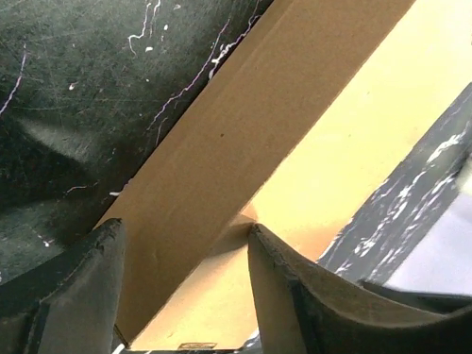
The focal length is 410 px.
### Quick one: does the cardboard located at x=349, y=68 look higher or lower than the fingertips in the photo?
Higher.

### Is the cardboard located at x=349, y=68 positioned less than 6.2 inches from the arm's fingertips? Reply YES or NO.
YES.

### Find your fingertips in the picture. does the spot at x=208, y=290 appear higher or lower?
Lower.

